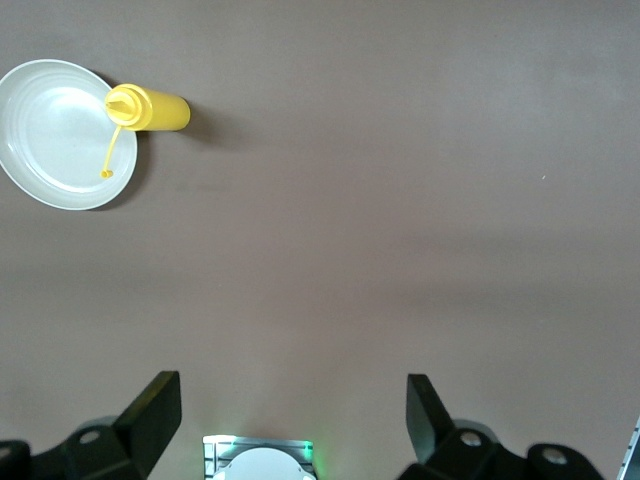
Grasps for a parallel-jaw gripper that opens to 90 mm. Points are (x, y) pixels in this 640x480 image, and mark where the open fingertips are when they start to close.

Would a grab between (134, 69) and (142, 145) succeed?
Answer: Yes

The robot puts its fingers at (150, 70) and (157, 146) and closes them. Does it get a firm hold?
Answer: No

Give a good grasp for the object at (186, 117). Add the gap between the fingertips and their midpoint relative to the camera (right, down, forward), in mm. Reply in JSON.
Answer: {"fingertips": [[136, 76], [137, 143]], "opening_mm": 70, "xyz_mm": [-200, -141, 414]}

